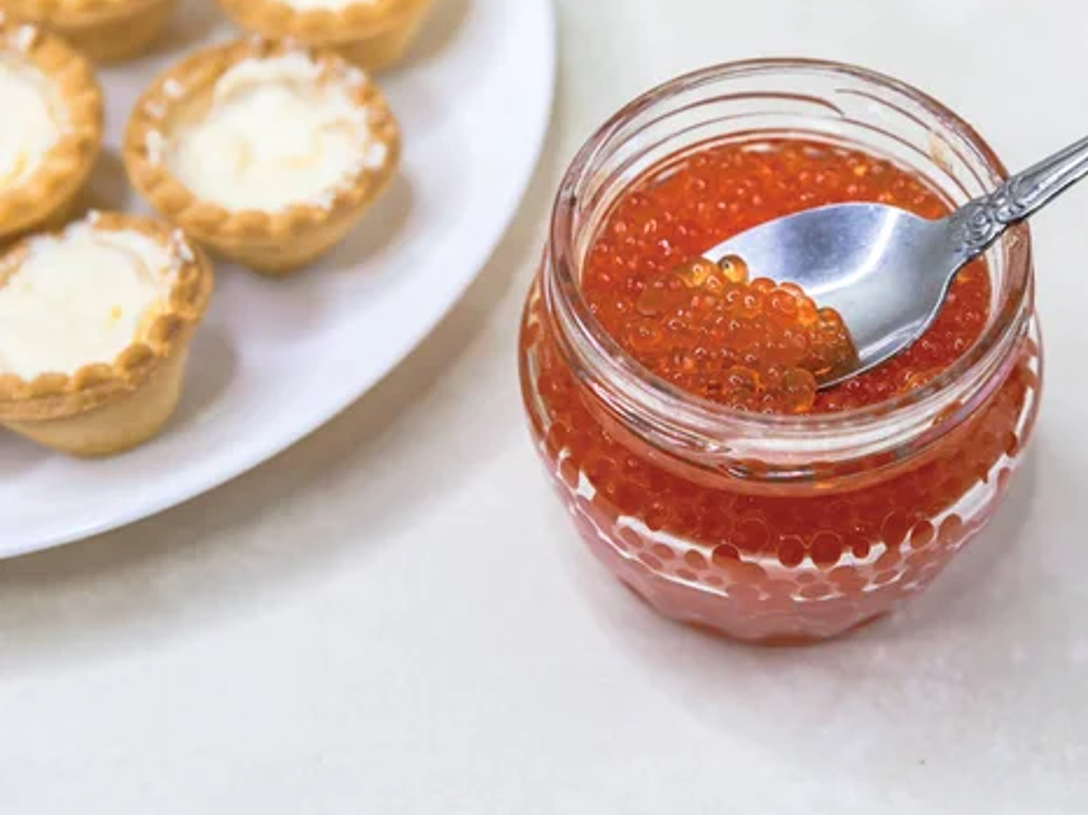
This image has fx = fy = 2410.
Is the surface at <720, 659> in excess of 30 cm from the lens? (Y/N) Y
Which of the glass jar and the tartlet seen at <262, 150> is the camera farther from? the tartlet
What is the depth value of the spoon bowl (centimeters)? 35.2 cm
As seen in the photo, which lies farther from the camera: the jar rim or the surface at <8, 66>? the surface at <8, 66>
